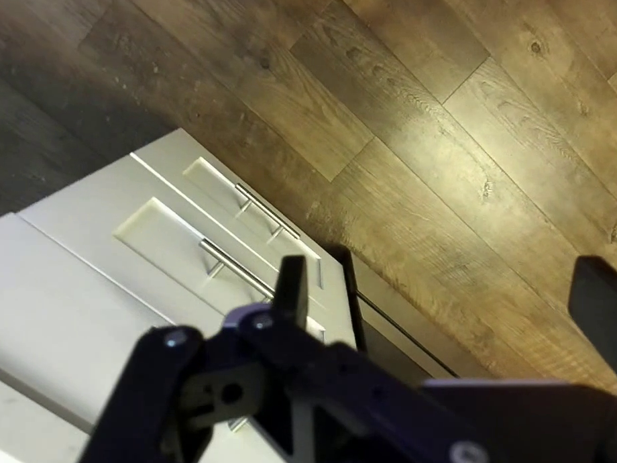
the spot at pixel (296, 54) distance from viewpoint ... 1084 mm
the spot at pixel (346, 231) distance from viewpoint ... 1214 mm
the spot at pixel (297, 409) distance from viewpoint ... 96 mm
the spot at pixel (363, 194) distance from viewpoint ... 1183 mm
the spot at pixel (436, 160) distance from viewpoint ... 1155 mm
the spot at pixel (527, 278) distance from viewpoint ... 1251 mm
